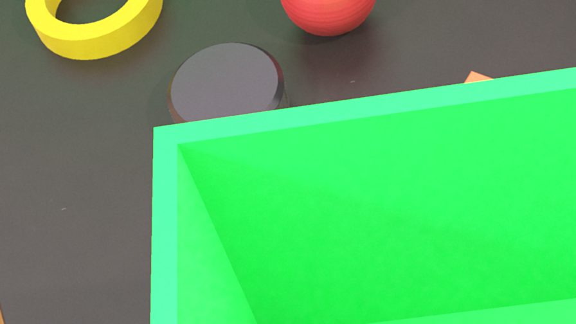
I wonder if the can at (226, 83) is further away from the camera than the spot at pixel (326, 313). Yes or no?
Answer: yes
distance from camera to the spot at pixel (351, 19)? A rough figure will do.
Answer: Close to 0.64 m.
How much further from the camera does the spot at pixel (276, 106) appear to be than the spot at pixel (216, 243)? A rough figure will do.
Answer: The gap is 0.18 m.
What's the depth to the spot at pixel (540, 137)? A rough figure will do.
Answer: Somewhere near 0.39 m.
